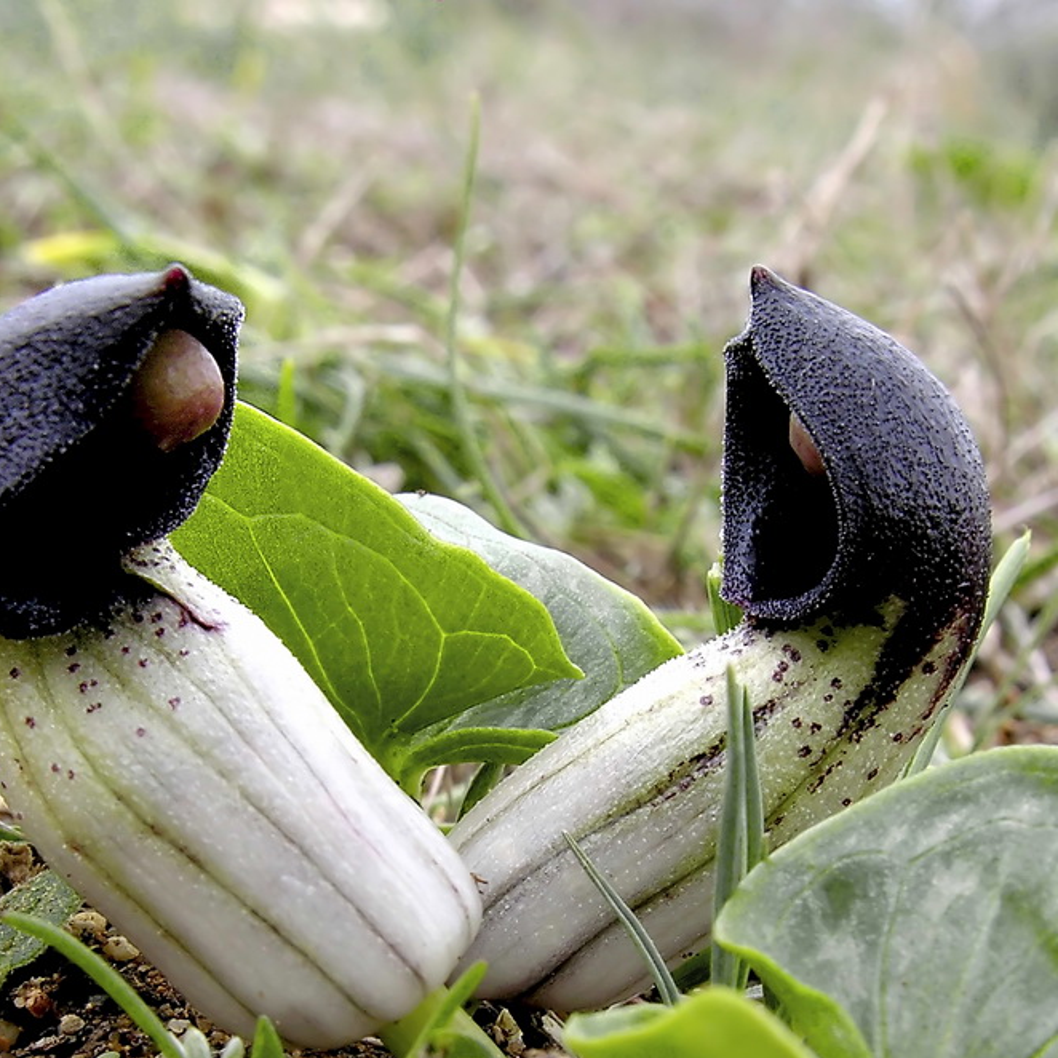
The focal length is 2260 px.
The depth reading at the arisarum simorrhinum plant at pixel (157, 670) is 12 cm.
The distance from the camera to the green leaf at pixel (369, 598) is 13 cm.
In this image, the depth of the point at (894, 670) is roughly 13 cm.
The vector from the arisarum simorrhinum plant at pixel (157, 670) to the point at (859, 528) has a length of 4 cm.
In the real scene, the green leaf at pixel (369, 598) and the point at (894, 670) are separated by 3 cm, point to point.
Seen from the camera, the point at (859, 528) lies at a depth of 12 cm.
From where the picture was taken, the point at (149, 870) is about 12 cm away.
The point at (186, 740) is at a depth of 12 cm.
